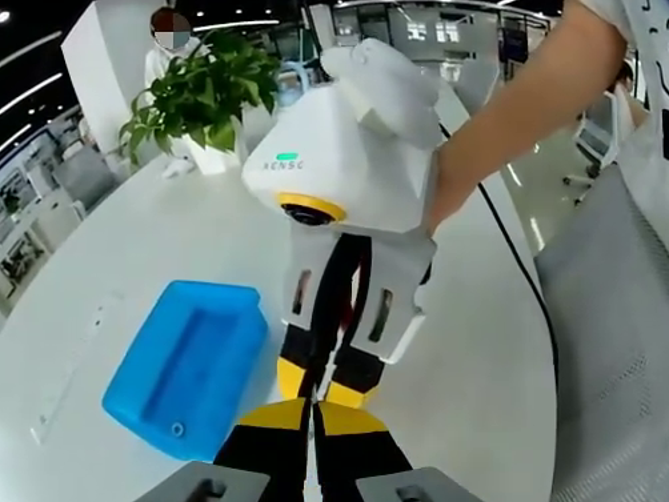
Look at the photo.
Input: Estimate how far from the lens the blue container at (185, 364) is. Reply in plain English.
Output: That's 26.2 cm.
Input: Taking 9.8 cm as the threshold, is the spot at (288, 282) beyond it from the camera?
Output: yes
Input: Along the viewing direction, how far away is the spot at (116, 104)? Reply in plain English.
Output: Its depth is about 170.3 cm.
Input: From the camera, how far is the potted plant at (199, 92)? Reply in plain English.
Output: It's 45.1 cm away.
